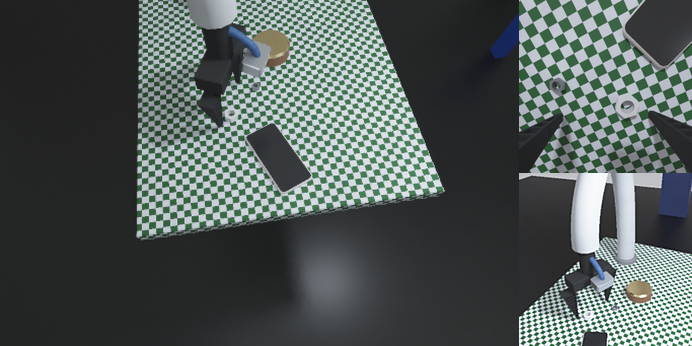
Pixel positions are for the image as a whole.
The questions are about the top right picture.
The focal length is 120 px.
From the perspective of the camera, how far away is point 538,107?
15.5 cm

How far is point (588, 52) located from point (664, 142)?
0.157m

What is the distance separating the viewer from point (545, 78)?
0.147m

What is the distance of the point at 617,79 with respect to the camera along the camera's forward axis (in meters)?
0.145

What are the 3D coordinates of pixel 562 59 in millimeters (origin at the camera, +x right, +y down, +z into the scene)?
(-53, -33, 142)

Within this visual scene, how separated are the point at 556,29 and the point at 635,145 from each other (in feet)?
0.595

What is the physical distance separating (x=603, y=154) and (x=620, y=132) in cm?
4.2

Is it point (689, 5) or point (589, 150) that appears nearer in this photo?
point (689, 5)

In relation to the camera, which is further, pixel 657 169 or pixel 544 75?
pixel 657 169

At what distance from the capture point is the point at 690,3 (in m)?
0.121

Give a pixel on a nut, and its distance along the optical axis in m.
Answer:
(628, 111), 0.145 m

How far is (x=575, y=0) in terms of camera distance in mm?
130

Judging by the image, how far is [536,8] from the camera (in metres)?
0.133

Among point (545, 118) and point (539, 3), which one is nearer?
point (539, 3)

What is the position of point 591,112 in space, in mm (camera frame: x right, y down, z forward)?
(-19, 35, 154)

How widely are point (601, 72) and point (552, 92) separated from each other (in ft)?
0.224

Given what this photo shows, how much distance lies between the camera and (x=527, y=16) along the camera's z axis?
134mm

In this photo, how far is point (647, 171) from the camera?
169mm
